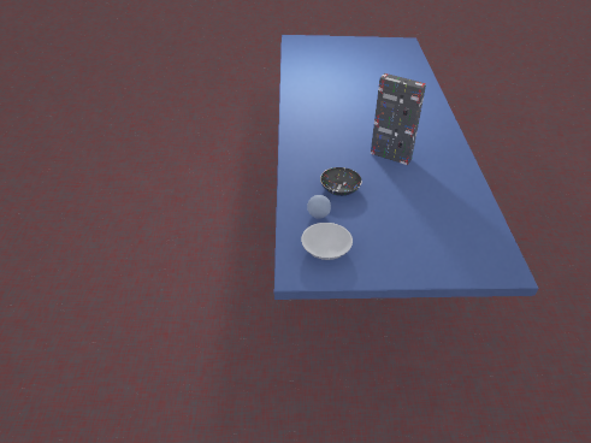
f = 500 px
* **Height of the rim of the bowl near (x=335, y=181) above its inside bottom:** 3.0cm
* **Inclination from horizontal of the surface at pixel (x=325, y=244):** 1°
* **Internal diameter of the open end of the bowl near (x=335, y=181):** 10.9cm
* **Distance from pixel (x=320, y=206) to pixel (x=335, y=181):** 17.9cm
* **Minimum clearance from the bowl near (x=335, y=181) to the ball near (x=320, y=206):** 4.3cm
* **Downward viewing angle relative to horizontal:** 42°
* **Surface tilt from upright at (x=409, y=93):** 1°
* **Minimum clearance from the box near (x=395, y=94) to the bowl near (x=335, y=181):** 14.3cm
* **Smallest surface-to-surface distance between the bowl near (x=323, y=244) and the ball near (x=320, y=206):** 3.2cm
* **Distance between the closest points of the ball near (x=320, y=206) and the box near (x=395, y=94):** 29.9cm
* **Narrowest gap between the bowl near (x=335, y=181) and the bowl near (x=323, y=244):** 12.2cm
